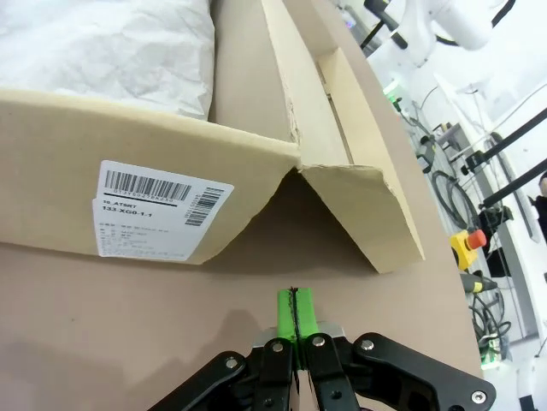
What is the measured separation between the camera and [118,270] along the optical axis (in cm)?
16.3

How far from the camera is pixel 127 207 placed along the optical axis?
113mm

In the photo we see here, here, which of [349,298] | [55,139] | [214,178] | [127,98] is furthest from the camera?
[349,298]

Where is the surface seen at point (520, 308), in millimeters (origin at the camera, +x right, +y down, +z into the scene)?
(932, 336, 903)

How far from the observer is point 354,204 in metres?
0.14

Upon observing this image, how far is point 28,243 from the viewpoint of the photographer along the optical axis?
13.1cm

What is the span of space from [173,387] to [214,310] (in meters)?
0.06

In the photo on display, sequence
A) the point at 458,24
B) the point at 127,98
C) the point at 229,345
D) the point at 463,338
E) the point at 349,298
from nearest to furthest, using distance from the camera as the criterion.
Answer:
the point at 127,98 → the point at 229,345 → the point at 349,298 → the point at 463,338 → the point at 458,24

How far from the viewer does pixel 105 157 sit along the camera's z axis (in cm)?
8.7

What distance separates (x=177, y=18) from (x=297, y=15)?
24.2 cm

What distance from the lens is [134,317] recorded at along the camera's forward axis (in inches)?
6.16

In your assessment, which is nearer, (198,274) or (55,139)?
(55,139)

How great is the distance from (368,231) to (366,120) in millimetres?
231

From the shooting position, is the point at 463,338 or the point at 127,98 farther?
the point at 463,338

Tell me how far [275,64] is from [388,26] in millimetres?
4018

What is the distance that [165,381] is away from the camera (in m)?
0.15

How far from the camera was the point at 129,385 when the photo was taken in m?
0.14

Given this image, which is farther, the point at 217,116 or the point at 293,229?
the point at 293,229

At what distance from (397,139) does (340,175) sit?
1.323ft

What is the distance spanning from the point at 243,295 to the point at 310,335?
4.03 inches

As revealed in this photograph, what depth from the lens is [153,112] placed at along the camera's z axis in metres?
0.08

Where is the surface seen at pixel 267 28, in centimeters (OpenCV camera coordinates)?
(-0.7, -11.0, 15.3)

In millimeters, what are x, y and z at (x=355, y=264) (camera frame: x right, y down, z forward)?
(70, 39, 274)
